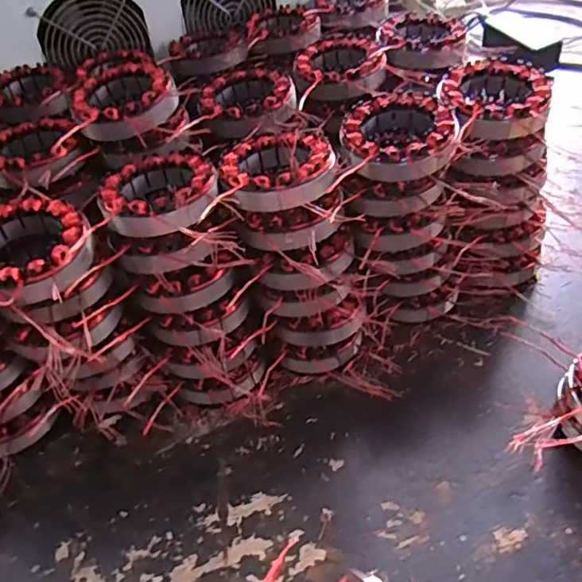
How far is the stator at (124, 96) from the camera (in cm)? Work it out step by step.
Edge pixels: (77, 120), (171, 76)
Physical size ≈ 8.8 cm
Size in pixels = sqrt((171 - 77)^2 + (120 - 76)^2) = 104 px
Focal length ≈ 560 px
Distance = focal length * physical size / size in pixels = 560 * 8.8 / 104 = 47.4 cm
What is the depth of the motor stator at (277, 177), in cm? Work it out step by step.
Edge pixels: (219, 177), (336, 163)
Physical size ≈ 8.9 cm
Size in pixels = sqrt((336 - 219)^2 + (177 - 163)^2) = 118 px
Distance = focal length * physical size / size in pixels = 560 * 8.9 / 118 = 42.2 cm
